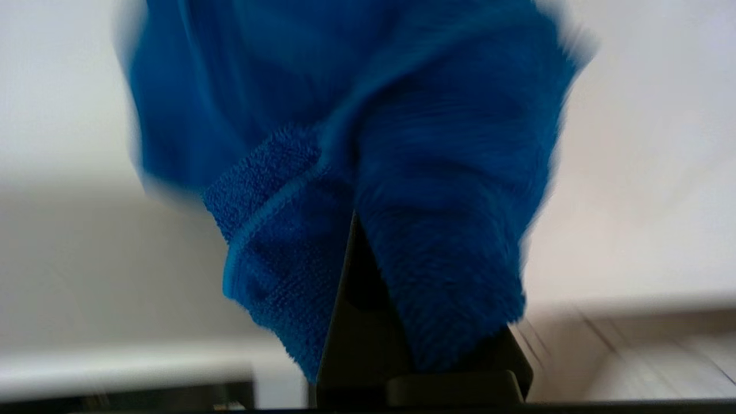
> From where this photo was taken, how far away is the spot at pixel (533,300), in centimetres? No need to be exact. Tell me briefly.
Measured from the camera, the spot at pixel (533,300) is 25 centimetres away.
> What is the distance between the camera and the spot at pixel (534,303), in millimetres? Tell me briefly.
In camera coordinates, the spot at pixel (534,303) has a depth of 252 millimetres.
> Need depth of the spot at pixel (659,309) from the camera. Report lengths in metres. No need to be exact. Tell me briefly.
Measured from the camera, the spot at pixel (659,309) is 0.26 metres away.
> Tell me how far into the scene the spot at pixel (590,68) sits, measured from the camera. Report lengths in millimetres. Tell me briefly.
From the viewpoint of this photo, the spot at pixel (590,68) is 182 millimetres away.
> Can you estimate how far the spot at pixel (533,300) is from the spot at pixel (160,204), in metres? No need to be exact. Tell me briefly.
Between the spot at pixel (160,204) and the spot at pixel (533,300), the distance is 0.25 metres.
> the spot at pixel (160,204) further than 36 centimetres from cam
no
